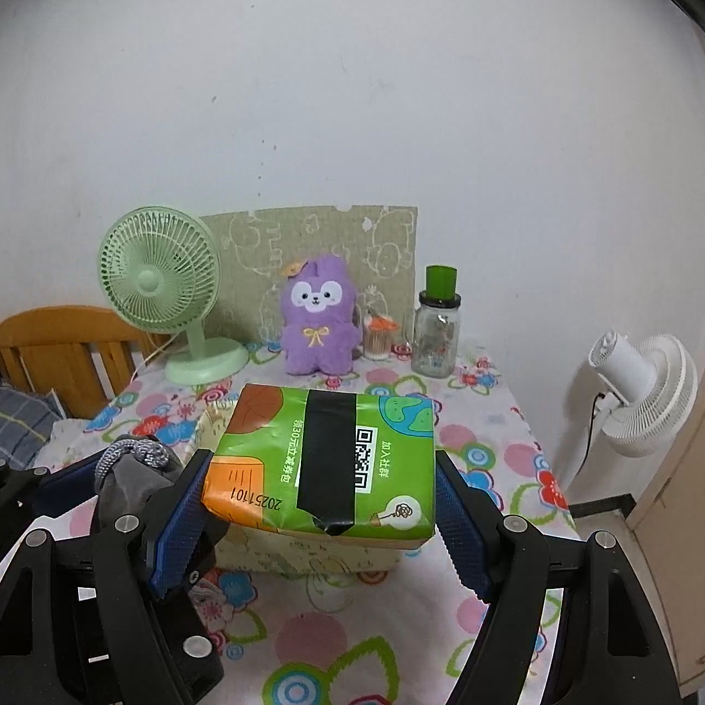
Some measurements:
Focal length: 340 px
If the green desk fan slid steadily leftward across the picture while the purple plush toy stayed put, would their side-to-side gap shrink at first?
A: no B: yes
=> A
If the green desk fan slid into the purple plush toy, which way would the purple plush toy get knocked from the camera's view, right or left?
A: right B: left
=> A
